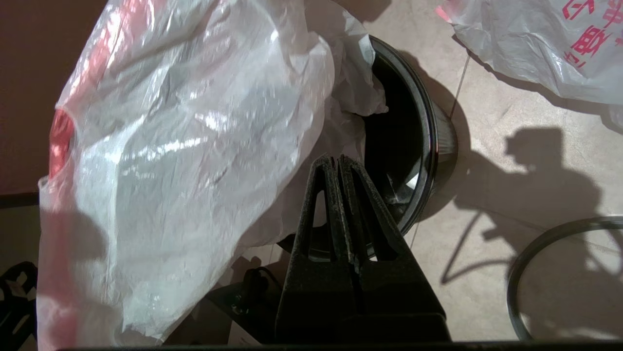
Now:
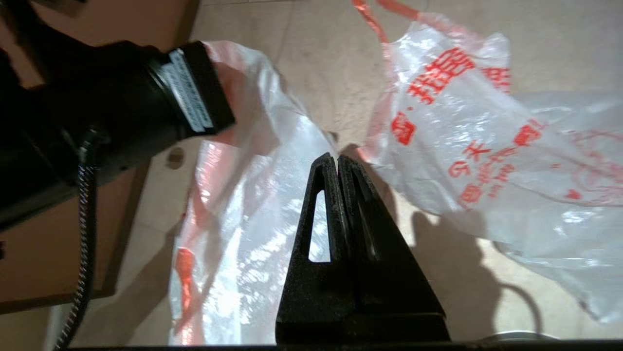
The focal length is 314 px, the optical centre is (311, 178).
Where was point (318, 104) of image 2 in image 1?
out of view
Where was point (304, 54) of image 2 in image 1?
out of view
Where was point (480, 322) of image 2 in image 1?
[567, 207]
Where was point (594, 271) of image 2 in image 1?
out of view
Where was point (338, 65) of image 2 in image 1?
out of view
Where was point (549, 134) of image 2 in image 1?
out of view
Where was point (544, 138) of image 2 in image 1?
out of view
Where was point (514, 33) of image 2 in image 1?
out of view
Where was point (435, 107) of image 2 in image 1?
out of view
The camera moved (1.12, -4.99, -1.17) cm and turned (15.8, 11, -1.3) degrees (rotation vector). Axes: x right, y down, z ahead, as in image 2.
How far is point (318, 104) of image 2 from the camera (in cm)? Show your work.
In image 1: out of view, so can't triangulate
Depth ≈ 63.2 cm
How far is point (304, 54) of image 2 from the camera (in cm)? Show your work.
In image 1: out of view, so can't triangulate
Depth ≈ 66.1 cm
